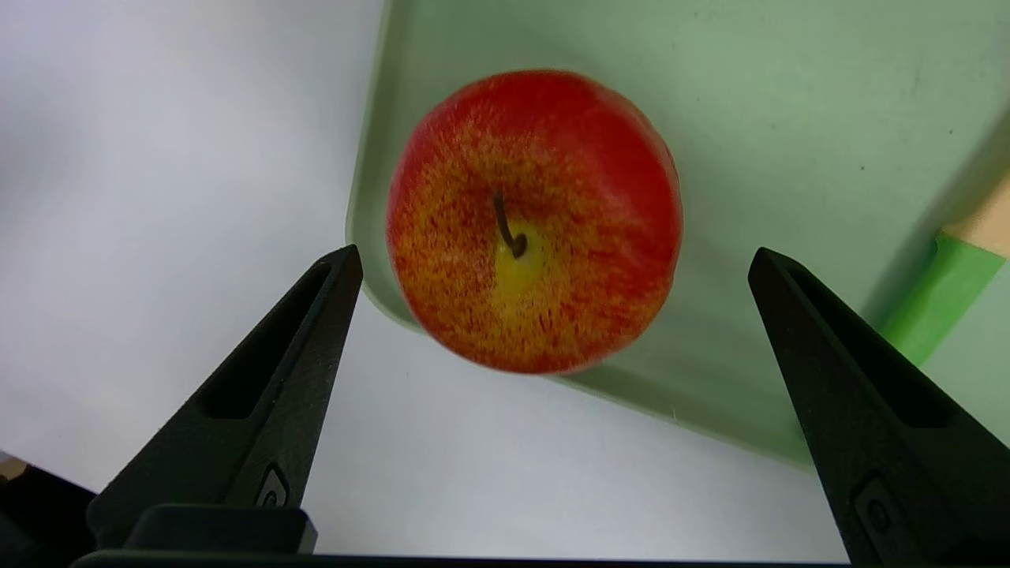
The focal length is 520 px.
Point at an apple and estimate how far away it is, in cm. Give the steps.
Location: (535, 220)
Edges: (534, 70), (534, 373)
Span in the image = 373 - 70 = 303 px
Real span ≈ 7.2 cm
Distance from the camera = focal length × real span / span in the image = 520 × 7.2 / 303 = 12.4 cm
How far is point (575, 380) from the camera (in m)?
0.19
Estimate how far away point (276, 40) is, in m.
0.20
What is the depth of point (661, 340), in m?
0.18
